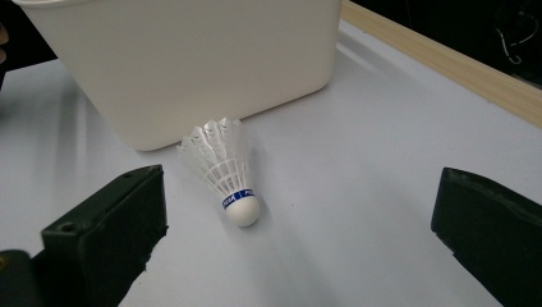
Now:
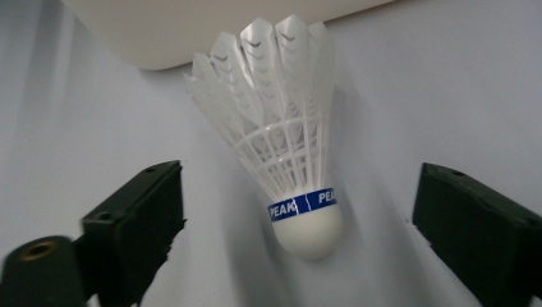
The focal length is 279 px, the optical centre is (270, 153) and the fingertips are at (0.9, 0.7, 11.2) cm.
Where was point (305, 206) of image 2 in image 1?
[239, 196]
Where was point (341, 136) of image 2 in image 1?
[259, 171]
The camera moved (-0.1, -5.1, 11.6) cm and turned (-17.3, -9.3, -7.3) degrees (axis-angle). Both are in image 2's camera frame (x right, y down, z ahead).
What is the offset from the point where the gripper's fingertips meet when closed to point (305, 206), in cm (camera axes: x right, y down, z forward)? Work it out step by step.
In image 1: (239, 196)
Lens distortion: small
Without the rotation = (239, 196) rotated by (17.3, 9.3, 7.3) degrees = (285, 110)
Disparity in y = 110 - 206 = -96 px
Pixels from centre = 110 - 153 = -43 px
Depth = (focal length * move down - pixels from centre * move ahead) / disparity = (279 * (-5.1) - (-43) * 11.6) / (-96) = (-1422.9 - (-498.8)) / (-96) = -924.1 / (-96) = 9.6 cm
Right of the camera = (x - centre x) * depth / focal length = (305 - 270) * 9.6 / 279 = 1.2 cm
Down from the camera = (y - centre y) * depth / focal length = (206 - 153) * 9.6 / 279 = 1.8 cm
Offset = (right, down, depth) - fingertips = (1.2, 1.8, 9.6) - (0.9, 0.7, 11.2) = (0.3, 1.1, -1.6) cm
Between the fingers? yes
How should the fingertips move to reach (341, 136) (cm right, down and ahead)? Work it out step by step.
In image 1: (259, 171)
Lens distortion: small
Without the rotation = (259, 171) rotated by (17.3, 9.3, 7.3) degrees = (308, 87)
Disparity in y = 87 - 136 = -49 px
Pixels from centre = 87 - 153 = -66 px
Depth = (focal length * move down - pixels from centre * move ahead) / disparity = (279 * (-5.1) - (-66) * 11.6) / (-49) = (-1422.9 - (-765.6)) / (-49) = -657.3 / (-49) = 13.4 cm
Right of the camera = (x - centre x) * depth / focal length = (341 - 270) * 13.4 / 279 = 3.4 cm
Down from the camera = (y - centre y) * depth / focal length = (136 - 153) * 13.4 / 279 = -0.8 cm
Offset = (right, down, depth) - fingertips = (3.4, -0.8, 13.4) - (0.9, 0.7, 11.2) = (2.5, -1.5, 2.2) cm
Between the fingers? no
